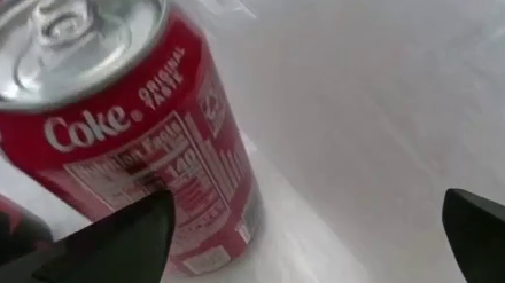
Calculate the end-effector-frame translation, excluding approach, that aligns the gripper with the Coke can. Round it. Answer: 2 inches to the left / 1 inch up
